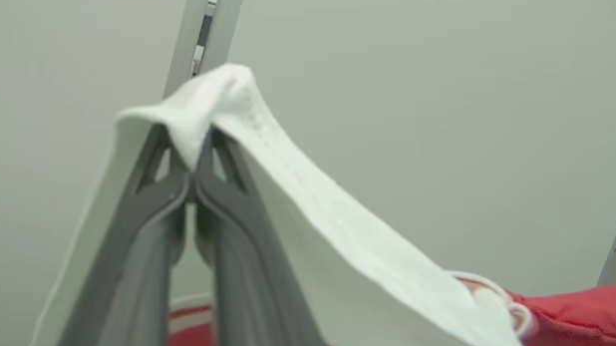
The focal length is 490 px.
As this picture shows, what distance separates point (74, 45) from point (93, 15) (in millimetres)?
51

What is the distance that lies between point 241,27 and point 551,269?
2.787 feet

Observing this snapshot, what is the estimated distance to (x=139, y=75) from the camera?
677 mm

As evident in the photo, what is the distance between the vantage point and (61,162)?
66.5 centimetres

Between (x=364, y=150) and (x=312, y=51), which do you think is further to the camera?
(x=364, y=150)

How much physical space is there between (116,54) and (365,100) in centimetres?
42.4

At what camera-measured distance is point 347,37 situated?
0.812m

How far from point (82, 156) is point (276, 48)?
0.345 m

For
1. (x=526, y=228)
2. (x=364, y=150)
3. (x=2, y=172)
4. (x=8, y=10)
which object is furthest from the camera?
(x=526, y=228)

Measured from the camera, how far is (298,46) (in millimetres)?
780

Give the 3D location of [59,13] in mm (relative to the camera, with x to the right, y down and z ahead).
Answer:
(-337, -218, 598)

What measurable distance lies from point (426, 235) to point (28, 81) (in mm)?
756

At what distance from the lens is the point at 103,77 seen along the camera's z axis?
0.654 meters

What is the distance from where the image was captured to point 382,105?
88.2cm

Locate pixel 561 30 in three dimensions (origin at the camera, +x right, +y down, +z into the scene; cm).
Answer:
(46.0, -26.8, 100.5)

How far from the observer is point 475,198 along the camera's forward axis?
104.0cm

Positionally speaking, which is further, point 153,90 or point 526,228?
point 526,228

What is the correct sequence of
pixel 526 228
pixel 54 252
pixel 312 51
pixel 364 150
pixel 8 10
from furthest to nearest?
pixel 526 228 → pixel 364 150 → pixel 312 51 → pixel 54 252 → pixel 8 10

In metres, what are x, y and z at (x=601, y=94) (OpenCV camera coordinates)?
(0.561, -0.162, 1.100)

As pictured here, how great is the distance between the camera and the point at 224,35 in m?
0.720

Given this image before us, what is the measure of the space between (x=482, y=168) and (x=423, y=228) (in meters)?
0.160

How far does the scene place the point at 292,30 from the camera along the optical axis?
2.516ft

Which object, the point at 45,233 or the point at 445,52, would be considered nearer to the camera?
the point at 45,233
